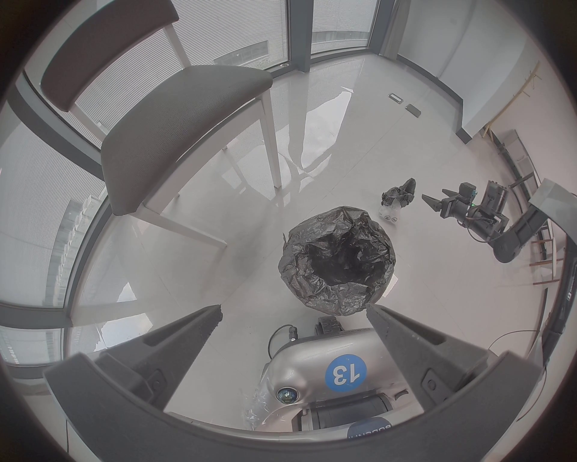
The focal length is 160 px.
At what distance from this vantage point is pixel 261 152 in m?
0.688

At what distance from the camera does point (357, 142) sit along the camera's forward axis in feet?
2.298

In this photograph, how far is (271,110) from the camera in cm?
30.3

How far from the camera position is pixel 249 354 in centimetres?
49.5

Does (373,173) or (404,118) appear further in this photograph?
(404,118)

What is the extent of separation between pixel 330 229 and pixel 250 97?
0.295m

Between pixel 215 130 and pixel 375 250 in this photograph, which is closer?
pixel 215 130

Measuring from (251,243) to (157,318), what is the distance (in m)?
0.577

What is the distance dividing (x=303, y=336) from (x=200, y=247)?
53.1cm

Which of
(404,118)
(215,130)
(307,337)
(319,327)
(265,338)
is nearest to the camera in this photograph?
(215,130)

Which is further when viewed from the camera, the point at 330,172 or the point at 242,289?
the point at 330,172

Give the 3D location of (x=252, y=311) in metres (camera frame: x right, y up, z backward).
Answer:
(-0.132, -0.295, -0.534)

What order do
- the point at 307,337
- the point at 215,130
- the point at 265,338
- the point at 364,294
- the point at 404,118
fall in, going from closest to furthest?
the point at 215,130 → the point at 364,294 → the point at 307,337 → the point at 265,338 → the point at 404,118

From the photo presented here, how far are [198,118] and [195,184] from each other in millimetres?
561

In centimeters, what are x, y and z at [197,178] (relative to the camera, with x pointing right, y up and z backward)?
(-43.5, 25.9, -66.3)

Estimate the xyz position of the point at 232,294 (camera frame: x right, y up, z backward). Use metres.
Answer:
(-0.212, -0.235, -0.548)

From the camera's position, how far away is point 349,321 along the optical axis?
0.515 meters

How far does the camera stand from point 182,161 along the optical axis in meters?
0.220

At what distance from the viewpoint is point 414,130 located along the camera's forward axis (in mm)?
739

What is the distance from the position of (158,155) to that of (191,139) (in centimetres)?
5.5

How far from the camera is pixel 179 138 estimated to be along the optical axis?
181 mm

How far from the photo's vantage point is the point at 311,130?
2.355 ft

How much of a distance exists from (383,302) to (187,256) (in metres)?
0.820
